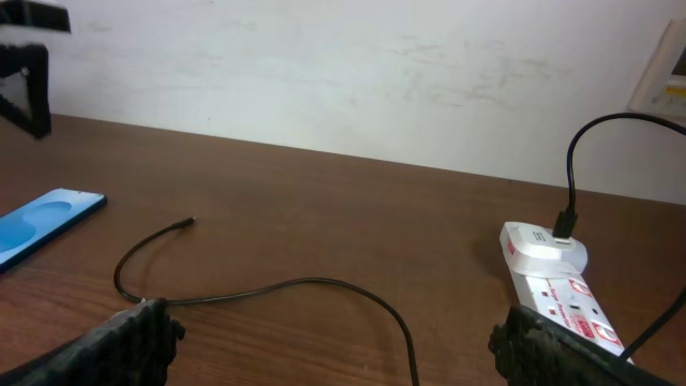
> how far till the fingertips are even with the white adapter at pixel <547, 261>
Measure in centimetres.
About 20.3cm.
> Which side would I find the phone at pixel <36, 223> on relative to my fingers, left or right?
Left.
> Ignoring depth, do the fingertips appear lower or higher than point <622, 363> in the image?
Higher.
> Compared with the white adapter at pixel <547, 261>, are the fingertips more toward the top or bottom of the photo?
Bottom.
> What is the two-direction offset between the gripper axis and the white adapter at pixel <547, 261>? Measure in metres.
Right by 0.197m, then down by 0.126m.
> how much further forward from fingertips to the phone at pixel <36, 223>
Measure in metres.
About 0.259m.
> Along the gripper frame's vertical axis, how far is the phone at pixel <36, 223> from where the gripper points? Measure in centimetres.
Down by 12.0cm.
